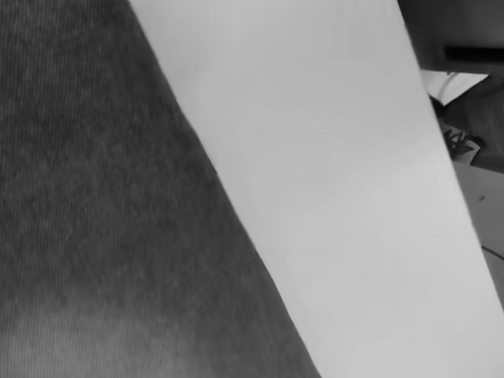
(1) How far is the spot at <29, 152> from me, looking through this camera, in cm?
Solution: 20.9
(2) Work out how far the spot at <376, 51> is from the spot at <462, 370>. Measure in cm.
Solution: 14.2
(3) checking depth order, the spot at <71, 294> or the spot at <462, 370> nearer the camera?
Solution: spot at <71, 294>
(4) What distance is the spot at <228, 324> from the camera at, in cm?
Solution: 25.1
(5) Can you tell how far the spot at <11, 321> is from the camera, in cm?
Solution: 21.7
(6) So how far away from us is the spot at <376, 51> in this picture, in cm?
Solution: 25.6
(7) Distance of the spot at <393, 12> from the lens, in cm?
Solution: 25.6
